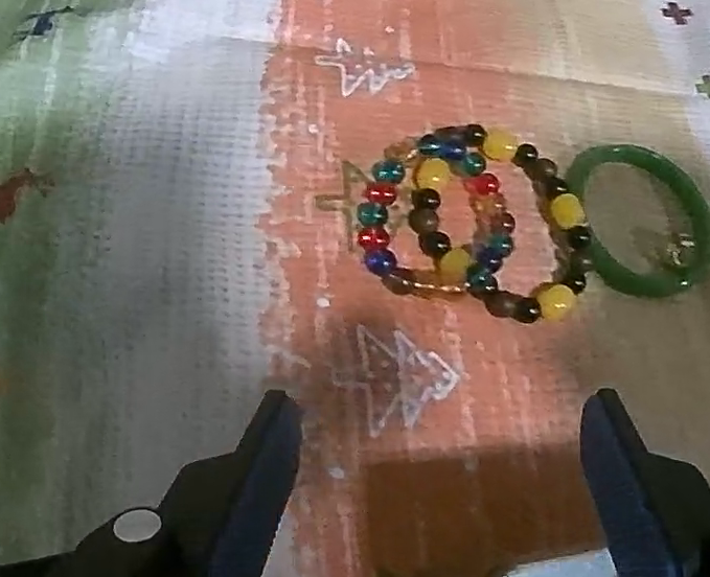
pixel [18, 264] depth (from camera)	205 mm
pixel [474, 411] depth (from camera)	213 mm
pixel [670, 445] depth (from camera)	219 mm
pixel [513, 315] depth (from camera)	231 mm
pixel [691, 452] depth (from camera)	219 mm
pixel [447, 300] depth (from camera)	229 mm
